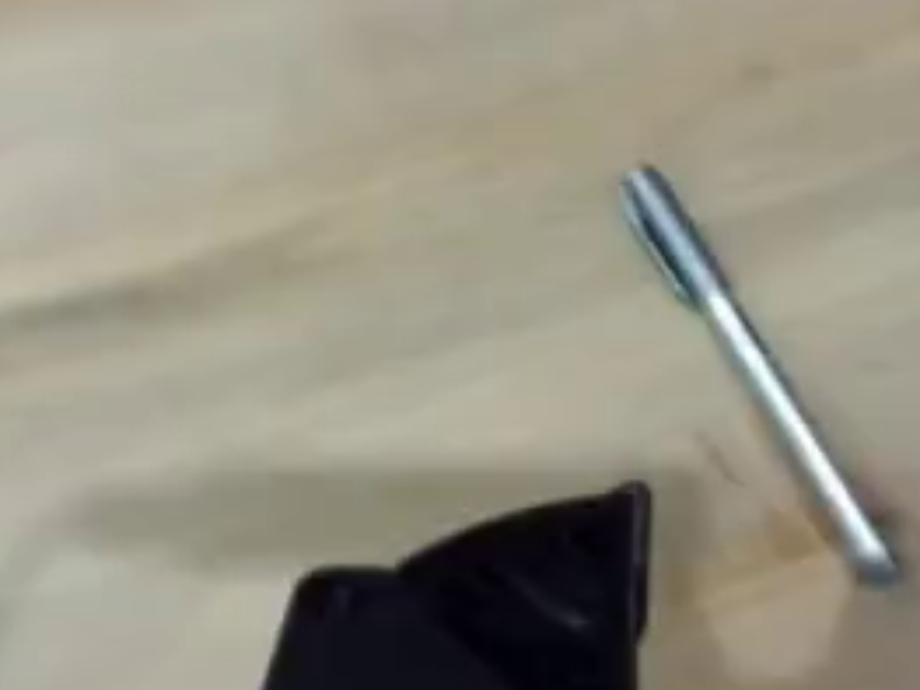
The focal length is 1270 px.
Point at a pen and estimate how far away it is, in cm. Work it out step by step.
Position in the image: (666, 232)
Edges: (630, 172), (878, 582)
Apparent size = √((878 − 630)² + (582 − 172)²) = 479 px
Physical size ≈ 14.2 cm
Distance from the camera = focal length × physical size / apparent size = 1270 × 14.2 / 479 = 37.6 cm
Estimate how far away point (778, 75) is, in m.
0.397
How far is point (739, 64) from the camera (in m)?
0.395
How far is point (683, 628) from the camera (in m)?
0.368
